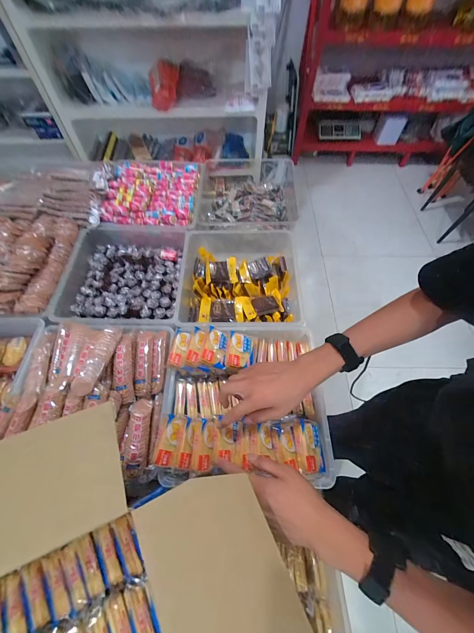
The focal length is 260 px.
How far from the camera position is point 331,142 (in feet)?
5.457

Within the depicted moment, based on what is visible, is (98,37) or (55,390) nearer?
(55,390)

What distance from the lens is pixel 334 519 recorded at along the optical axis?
308 millimetres

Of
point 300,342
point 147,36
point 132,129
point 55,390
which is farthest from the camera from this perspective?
point 132,129

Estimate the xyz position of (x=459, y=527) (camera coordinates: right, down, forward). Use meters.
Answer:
(0.298, 0.283, 0.349)

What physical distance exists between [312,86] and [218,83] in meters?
0.654

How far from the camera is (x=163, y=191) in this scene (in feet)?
2.448

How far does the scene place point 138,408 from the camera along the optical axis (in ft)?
1.544

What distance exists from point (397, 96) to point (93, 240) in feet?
5.980

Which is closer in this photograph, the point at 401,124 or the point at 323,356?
the point at 323,356

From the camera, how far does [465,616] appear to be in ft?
0.765

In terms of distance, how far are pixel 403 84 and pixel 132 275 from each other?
6.000ft

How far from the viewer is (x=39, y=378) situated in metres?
0.479

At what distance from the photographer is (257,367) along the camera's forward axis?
42.6cm

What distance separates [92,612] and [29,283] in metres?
0.564

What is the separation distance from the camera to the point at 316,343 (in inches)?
51.08

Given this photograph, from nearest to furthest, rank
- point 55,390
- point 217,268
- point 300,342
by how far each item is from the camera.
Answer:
point 55,390 → point 300,342 → point 217,268

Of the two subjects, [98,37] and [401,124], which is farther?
[401,124]

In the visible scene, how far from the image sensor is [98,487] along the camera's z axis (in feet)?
0.939

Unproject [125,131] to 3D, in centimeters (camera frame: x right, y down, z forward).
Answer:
(-50.6, -83.9, 118.6)

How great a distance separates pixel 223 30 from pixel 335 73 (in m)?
0.866

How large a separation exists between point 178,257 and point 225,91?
0.855 m

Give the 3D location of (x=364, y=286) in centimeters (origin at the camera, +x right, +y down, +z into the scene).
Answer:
(73.4, -17.0, 149.7)
